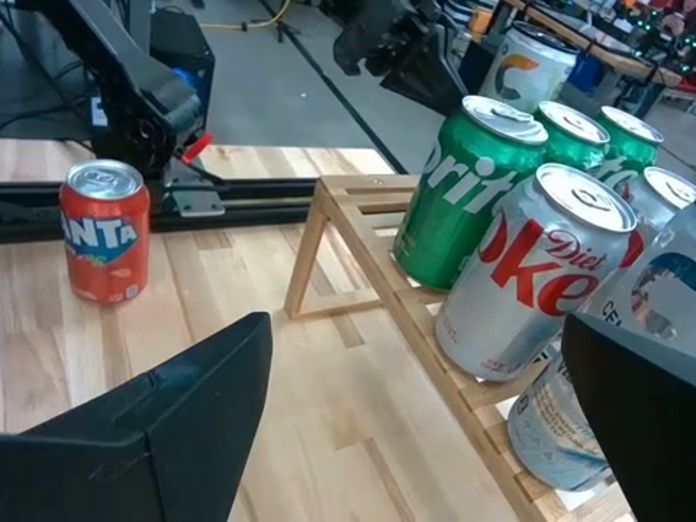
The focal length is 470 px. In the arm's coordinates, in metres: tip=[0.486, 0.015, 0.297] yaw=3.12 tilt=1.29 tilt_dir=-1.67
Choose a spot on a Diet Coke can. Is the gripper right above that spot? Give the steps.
Diet Coke can: pixel (541, 261)
Where the gripper would land: below the picture
Gap right in the picture ≈ 0.077 m
Gap up in the picture ≈ 0.102 m
Picture right, in the arm's axes = (cos(yaw), sin(yaw)) = (cos(3.12), sin(3.12)) = (-1.000, 0.022)
Picture up, in the arm's axes = (-sin(yaw), cos(yaw)) = (-0.022, -1.000)
Move = gap right × picture right + gap up × picture up = 0.077 × (-1.000, 0.022) + 0.102 × (-0.022, -1.000) = (-0.079, -0.100) m
New position = tip + move = (0.486, 0.015) + (-0.079, -0.100) = (0.407, -0.085) m
Length of the move = √((-0.079)² + (-0.100)²) = 0.127 m
Lined up (within 0.02 m)? 0.127 ≥ 0.02, so no
